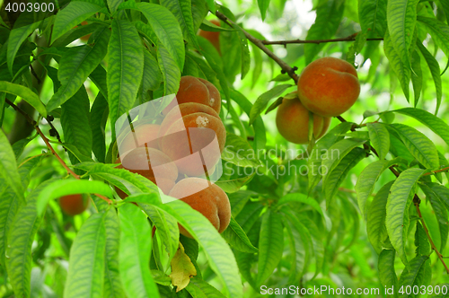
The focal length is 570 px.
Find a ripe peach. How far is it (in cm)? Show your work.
Pixel: (192, 137)
Endpoints: (187, 102), (199, 175)
Size in pixels = √((199 − 187)² + (175 − 102)²) = 74 px
Actual size ≈ 6.7 cm
Depth = focal length × actual size / size in pixels = 570 × 6.7 / 74 = 51.6 cm
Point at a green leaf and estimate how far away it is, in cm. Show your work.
Pixel: (123, 68)
Endpoints: (114, 137), (127, 21)
Size in pixels = √((127 − 114)² + (137 − 21)²) = 117 px
Actual size ≈ 10.2 cm
Depth = focal length × actual size / size in pixels = 570 × 10.2 / 117 = 49.7 cm
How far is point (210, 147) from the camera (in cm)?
51.4
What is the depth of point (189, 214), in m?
0.406
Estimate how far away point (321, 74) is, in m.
0.734
